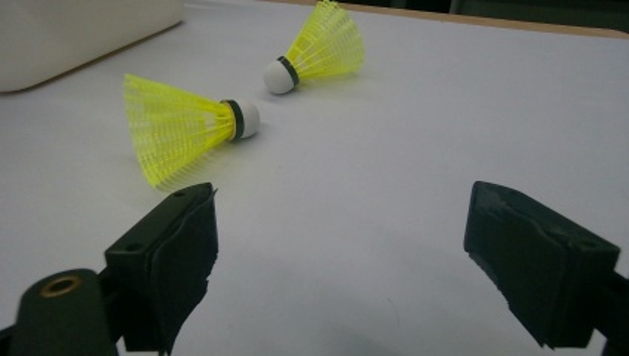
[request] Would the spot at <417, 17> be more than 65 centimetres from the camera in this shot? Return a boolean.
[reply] False
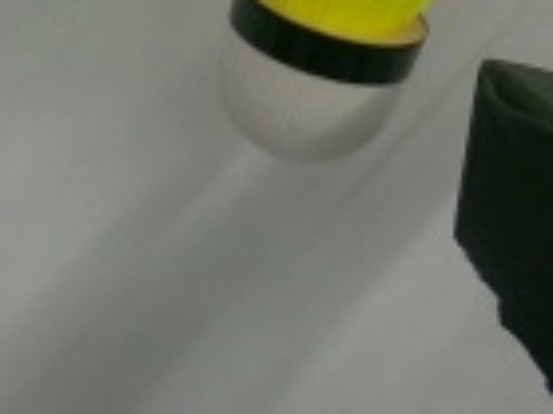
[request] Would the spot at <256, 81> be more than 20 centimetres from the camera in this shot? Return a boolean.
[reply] False
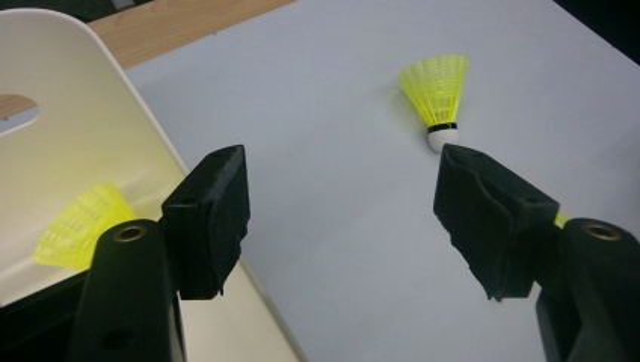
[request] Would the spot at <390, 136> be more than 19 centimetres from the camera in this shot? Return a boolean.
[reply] True
